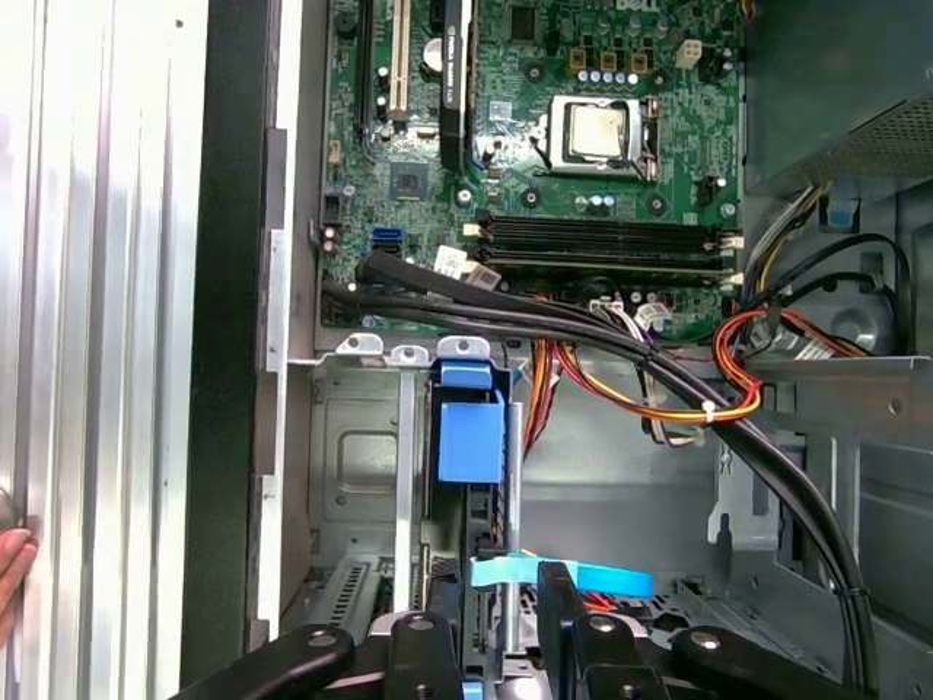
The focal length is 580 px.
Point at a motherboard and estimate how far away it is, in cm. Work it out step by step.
Location: (526, 146)
Endpoints: (325, 162), (737, 168)
Span in the image = sqrt((737 - 325)**2 + (168 - 162)**2) = 412 px
Physical span ~ 24.5 cm
Distance = focal length * physical span / span in the image = 580 * 24.5 / 412 = 34.5 cm
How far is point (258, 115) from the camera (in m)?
0.174
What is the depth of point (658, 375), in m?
0.275
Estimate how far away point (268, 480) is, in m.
0.178
